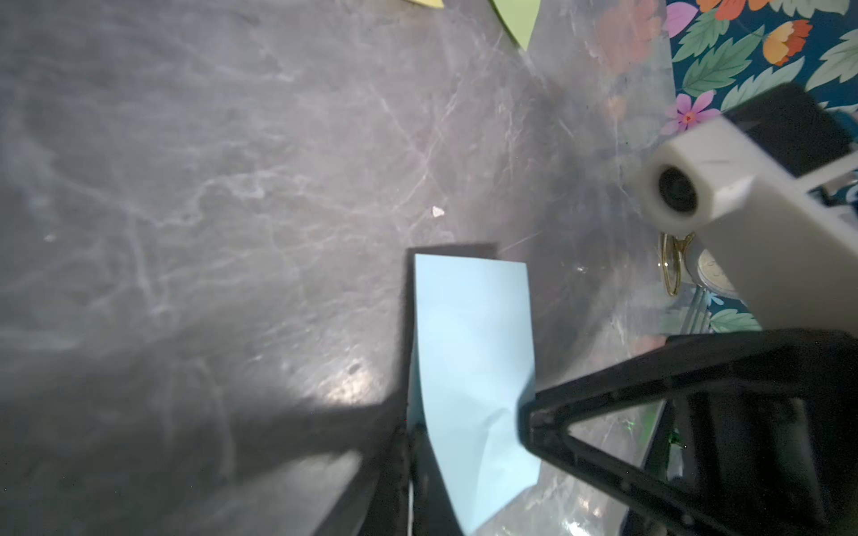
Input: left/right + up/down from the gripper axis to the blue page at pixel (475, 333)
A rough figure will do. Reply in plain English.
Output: It's 21 millimeters to the right and 20 millimeters up in the gripper's frame.
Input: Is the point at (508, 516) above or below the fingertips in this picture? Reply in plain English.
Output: The point at (508, 516) appears below the fingertips in the picture.
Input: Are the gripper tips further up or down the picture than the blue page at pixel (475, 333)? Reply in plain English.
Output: The gripper tips are further down in the picture.
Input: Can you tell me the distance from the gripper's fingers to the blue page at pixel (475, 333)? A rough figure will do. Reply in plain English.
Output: That's about 38 millimeters.
